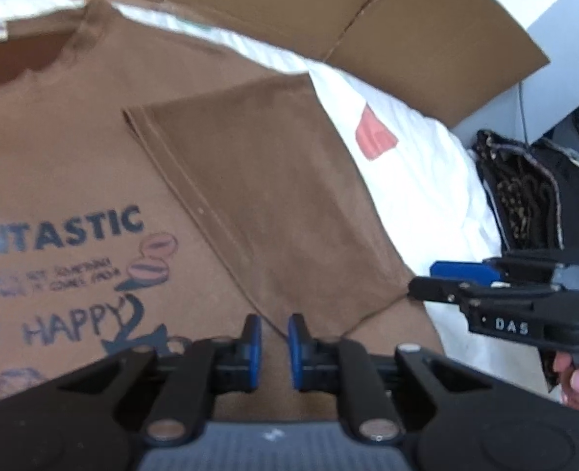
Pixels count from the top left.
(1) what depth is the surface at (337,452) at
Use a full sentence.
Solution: The distance from the camera to the surface at (337,452) is 5 centimetres.
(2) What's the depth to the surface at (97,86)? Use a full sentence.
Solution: The distance between the lens and the surface at (97,86) is 19 centimetres.
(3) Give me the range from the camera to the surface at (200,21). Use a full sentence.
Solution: Judging by eye, the surface at (200,21) is 33 centimetres from the camera.
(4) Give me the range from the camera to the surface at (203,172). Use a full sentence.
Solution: Looking through the camera, the surface at (203,172) is about 20 centimetres away.
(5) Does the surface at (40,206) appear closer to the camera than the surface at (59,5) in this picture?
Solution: Yes
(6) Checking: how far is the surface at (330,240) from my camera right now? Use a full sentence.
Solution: The depth of the surface at (330,240) is 23 centimetres.
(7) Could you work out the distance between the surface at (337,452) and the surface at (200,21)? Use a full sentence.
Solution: The surface at (337,452) and the surface at (200,21) sit about 40 centimetres from each other.
